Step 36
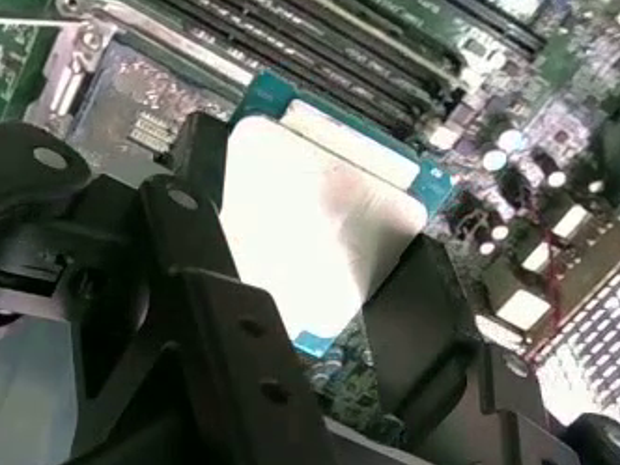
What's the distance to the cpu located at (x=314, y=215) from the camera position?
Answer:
15.1 centimeters
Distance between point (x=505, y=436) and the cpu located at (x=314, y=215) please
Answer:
6.4 centimeters
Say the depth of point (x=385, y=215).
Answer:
15.2 centimeters
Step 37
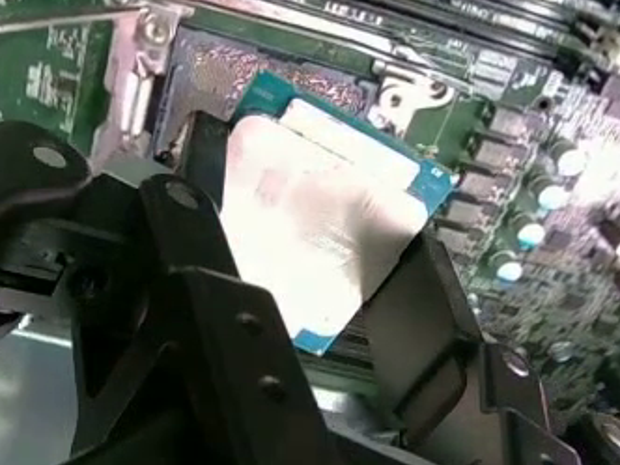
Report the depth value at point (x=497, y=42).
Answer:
21.4 centimeters
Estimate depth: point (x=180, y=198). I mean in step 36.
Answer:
11.4 centimeters
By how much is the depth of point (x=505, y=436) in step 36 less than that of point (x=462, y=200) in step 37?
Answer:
13.3 centimeters
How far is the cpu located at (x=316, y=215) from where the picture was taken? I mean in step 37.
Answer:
15.4 centimeters
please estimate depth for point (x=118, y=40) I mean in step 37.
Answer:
19.6 centimeters
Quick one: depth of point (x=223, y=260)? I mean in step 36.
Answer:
10.4 centimeters
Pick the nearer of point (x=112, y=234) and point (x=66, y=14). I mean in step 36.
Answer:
point (x=112, y=234)
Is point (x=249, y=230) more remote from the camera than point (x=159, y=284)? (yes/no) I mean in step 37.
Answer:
yes
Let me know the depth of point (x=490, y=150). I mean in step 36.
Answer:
27.9 centimeters
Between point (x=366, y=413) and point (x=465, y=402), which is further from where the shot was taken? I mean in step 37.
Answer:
point (x=366, y=413)
